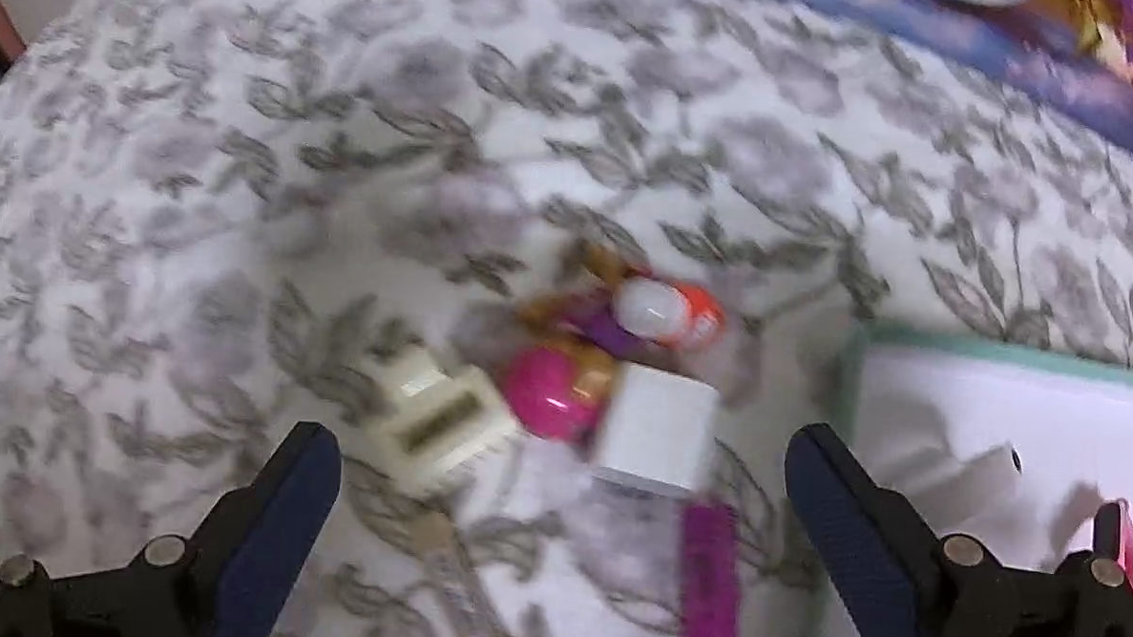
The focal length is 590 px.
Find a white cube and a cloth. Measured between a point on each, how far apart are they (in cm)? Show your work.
White cube: pixel (654, 440), depth ~ 20.6 cm
Cloth: pixel (287, 152), depth ~ 30.9 cm
Offset in the image plane ~ 23.1 cm
Depth offset = 30.9 - 20.6 = 10.3 cm
Straight-line distance = sqrt(offset in the image plane**2 + depth offset**2) = sqrt(23.1**2 + 10.3**2) = 25.3 cm
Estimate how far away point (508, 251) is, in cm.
27.4
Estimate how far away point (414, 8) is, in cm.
36.8
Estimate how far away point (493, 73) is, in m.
0.332
